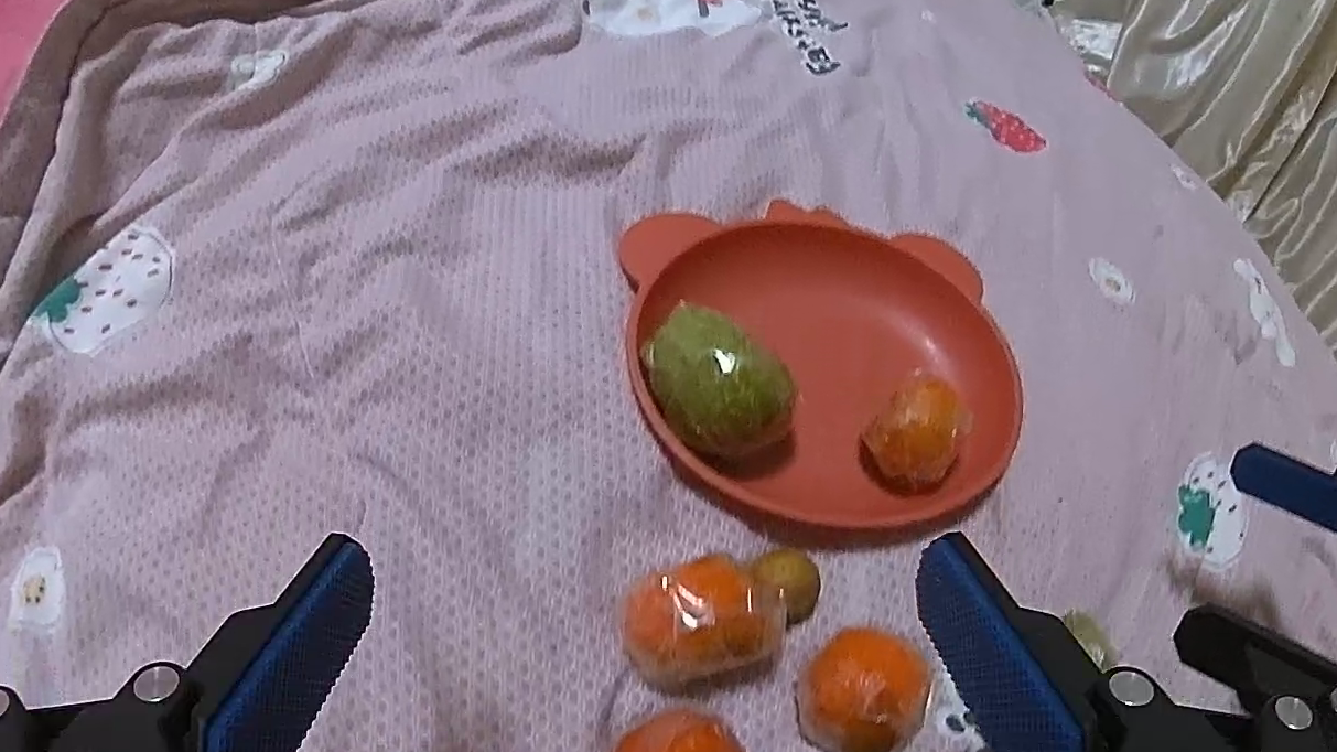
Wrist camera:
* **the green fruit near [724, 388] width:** 2 inches
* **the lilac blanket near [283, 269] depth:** 9 inches
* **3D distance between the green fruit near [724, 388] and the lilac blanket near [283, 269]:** 7 inches
